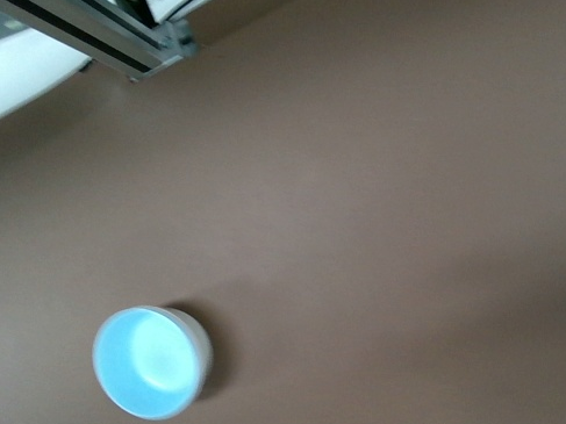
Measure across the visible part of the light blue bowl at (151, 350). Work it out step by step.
Real size ≈ 12.6 cm
Edge pixels: (93, 363), (210, 363)
Apparent size = 210 − 93 = 117 px
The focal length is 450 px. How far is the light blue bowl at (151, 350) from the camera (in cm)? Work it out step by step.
Distance = focal length × real size ÷ apparent size = 450 × 12.6 ÷ 117 = 48.5 cm
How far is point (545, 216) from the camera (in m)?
0.430
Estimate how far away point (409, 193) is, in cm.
45.5
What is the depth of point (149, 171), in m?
0.514
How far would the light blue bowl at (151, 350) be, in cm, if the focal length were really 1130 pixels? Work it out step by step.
Distance = focal length × real size ÷ apparent size = 1130 × 12.6 ÷ 117 = 121.7 cm
